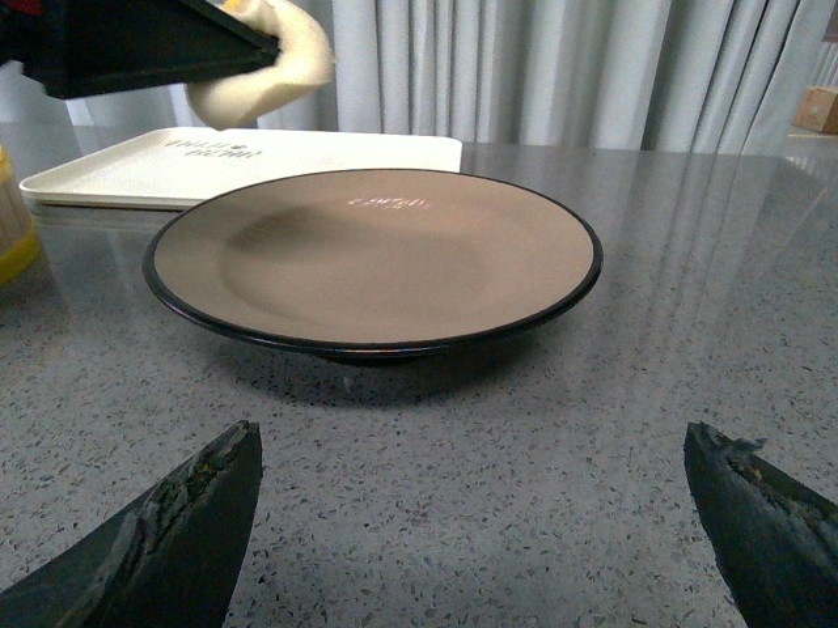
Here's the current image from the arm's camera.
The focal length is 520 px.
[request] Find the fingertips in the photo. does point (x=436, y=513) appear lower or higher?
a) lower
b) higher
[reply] a) lower
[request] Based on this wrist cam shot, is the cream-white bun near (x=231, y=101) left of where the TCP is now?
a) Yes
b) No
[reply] a) Yes
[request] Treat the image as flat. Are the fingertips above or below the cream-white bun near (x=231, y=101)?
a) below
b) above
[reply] a) below
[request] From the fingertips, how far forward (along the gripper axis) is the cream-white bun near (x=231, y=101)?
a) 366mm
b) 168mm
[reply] b) 168mm
